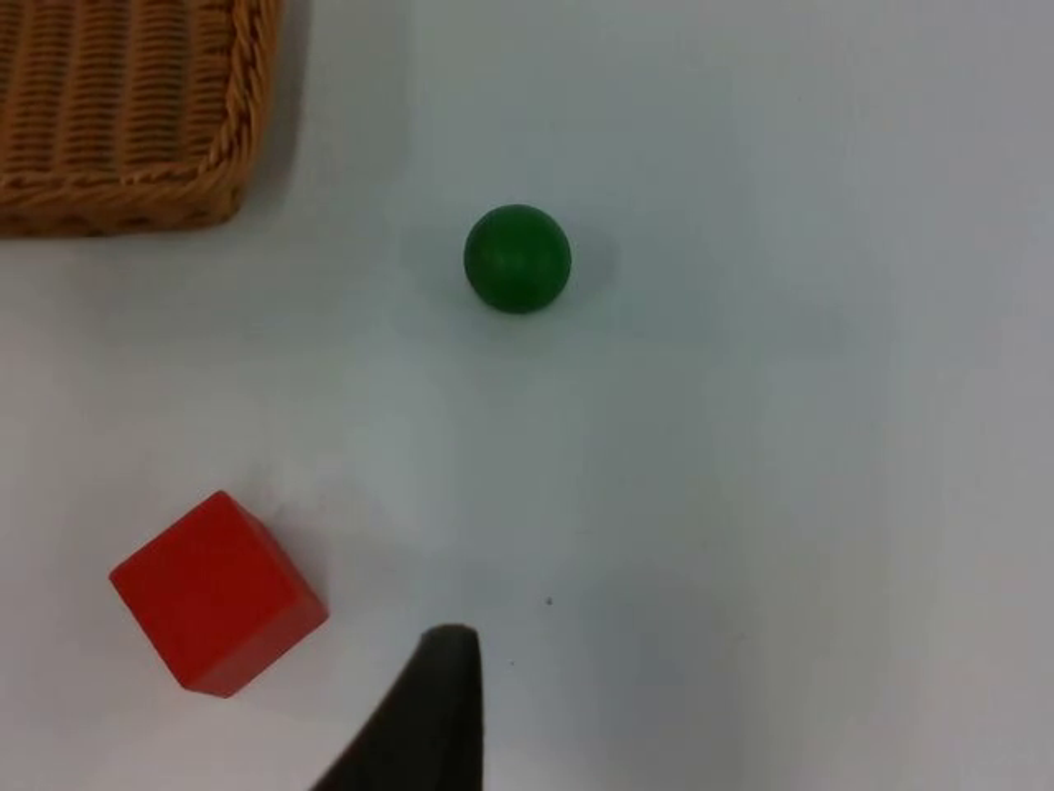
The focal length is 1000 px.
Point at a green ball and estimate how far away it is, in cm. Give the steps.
Pixel: (517, 257)
Edges: (463, 259), (572, 259)
Size in pixels = 572 - 463 = 109 px
Physical size ≈ 4.4 cm
Distance from the camera = focal length · physical size / size in pixels = 1000 · 4.4 / 109 = 40.4 cm
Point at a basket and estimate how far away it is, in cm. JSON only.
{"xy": [214, 180], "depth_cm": 37.4}
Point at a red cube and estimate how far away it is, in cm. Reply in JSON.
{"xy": [218, 594], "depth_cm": 34.1}
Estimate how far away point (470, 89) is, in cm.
46.8
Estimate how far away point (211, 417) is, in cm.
41.4
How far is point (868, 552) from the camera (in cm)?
39.1
